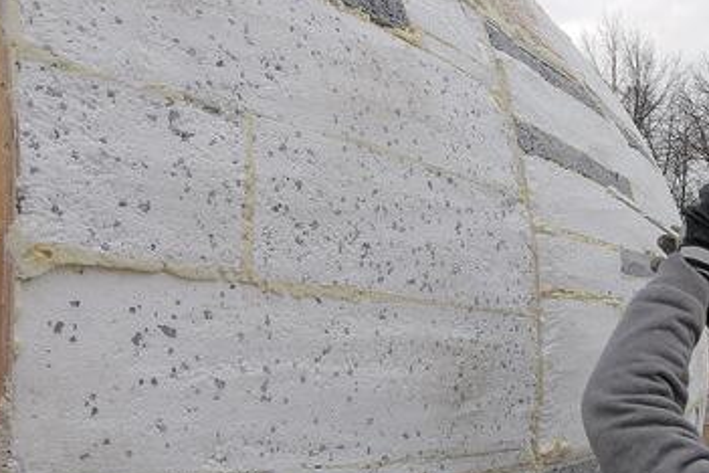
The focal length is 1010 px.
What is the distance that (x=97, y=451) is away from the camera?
1.23m

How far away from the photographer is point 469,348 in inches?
67.5

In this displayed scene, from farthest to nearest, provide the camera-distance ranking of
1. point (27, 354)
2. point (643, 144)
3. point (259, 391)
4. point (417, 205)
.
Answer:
point (643, 144) → point (417, 205) → point (259, 391) → point (27, 354)

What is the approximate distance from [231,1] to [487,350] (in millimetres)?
729

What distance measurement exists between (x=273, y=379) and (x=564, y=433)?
2.70 feet

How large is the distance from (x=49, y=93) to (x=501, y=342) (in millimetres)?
907

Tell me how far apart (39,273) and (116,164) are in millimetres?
164

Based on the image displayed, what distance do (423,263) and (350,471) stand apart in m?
0.35

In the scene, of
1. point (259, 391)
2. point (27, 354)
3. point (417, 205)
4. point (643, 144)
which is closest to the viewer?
point (27, 354)

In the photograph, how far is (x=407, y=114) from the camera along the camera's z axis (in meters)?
1.68

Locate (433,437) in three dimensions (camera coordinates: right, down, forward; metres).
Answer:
(0.13, 0.33, 1.67)

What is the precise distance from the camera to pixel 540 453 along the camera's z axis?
1927 mm

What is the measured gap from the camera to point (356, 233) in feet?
5.00

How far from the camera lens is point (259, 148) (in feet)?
4.67

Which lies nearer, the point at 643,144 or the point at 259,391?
the point at 259,391

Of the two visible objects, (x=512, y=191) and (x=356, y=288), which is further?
(x=512, y=191)

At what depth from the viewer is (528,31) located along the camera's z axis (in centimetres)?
241

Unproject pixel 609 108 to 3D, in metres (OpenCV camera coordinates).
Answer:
(0.76, -0.38, 2.99)

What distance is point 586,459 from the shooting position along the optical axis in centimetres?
212

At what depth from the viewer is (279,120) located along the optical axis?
1460 mm

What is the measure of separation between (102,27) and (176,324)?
14.7 inches

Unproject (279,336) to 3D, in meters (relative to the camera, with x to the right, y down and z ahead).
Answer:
(-0.10, 0.14, 1.41)

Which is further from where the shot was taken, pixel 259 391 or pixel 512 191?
pixel 512 191
